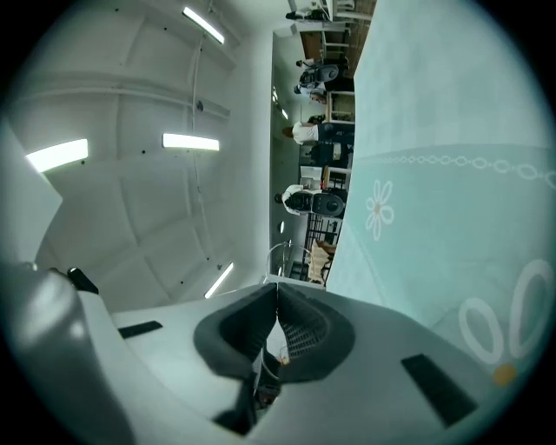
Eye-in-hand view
What is the direct line distance between the point at (158,235) and the point at (228,159)?
Options: 1.8 m | 2.6 m
Answer:
2.6 m
Find the distance between the point at (228,159) and the camera.
Options: 6.2 m | 11.7 m | 1.8 m | 3.3 m
Answer:
3.3 m
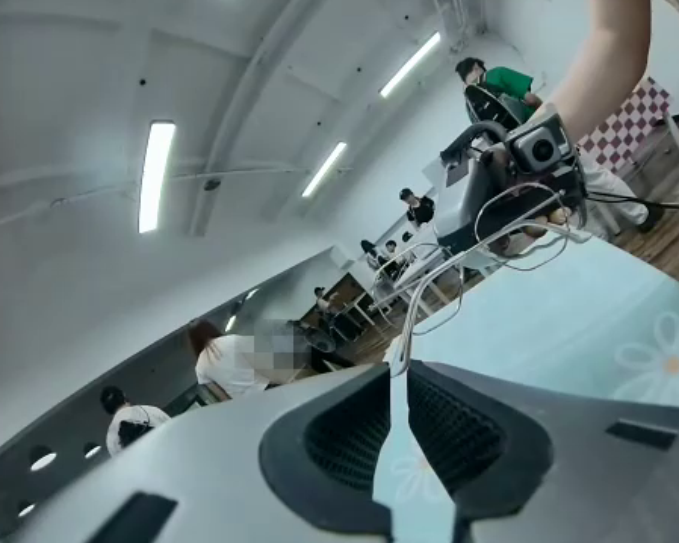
What is the direct line distance between the point at (507,167) and the point at (584,389)?
Options: 0.2 m | 0.3 m
Answer:
0.3 m
Find the distance between the point at (210,133) and the camera.
Options: 0.4 m | 1.3 m | 2.5 m | 0.7 m
Answer:
2.5 m
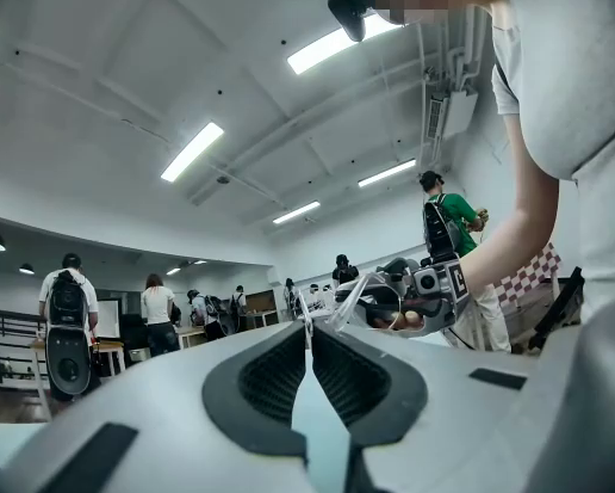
What is the direct line distance between the point at (207,196) and the point at (255,310)?
Options: 15.9 m | 7.3 m | 3.4 m
Answer:
3.4 m
Find the distance between the point at (207,196) and the camera.
Options: 10.4 m | 3.3 m | 4.9 m | 7.1 m
Answer:
3.3 m
